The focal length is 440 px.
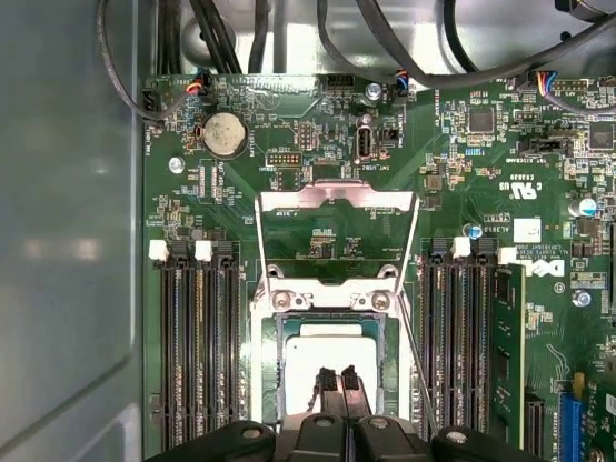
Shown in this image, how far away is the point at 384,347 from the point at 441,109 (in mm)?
116

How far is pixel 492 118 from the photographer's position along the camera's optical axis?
209 millimetres

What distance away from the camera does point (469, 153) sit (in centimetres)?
21.0

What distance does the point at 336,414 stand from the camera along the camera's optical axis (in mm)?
124

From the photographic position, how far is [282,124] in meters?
0.210

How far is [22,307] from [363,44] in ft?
0.614

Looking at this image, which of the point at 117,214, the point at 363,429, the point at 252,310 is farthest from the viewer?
the point at 252,310

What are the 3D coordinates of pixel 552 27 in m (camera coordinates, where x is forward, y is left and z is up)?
(0.221, -0.124, 0.104)

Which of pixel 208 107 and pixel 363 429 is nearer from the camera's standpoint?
pixel 363 429

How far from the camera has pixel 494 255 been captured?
20.0 centimetres

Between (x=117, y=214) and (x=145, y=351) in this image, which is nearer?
(x=117, y=214)

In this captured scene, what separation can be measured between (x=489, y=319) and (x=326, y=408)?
0.363 ft

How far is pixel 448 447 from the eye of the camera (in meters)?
0.102

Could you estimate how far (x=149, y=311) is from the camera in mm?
210

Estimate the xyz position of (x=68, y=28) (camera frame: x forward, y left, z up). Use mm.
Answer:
(146, 80, 68)

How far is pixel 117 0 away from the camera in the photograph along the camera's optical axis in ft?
0.595

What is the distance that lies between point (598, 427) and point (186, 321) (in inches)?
7.45

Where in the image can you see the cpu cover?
[339,199]
